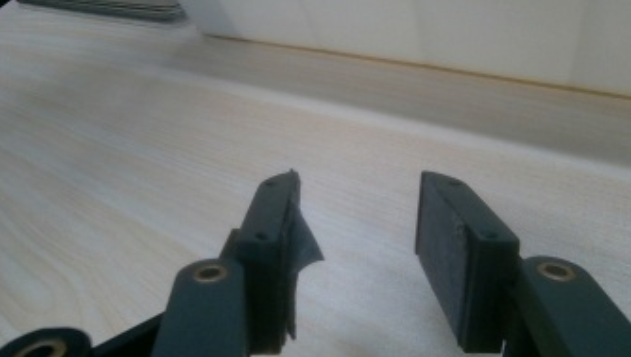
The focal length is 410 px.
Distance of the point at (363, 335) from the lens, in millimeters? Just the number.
127
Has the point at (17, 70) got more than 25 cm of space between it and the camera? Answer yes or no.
Yes.
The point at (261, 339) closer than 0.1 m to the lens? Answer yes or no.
Yes.
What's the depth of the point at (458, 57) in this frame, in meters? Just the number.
0.167
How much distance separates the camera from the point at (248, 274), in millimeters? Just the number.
73
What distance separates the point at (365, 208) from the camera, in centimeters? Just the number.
15.4
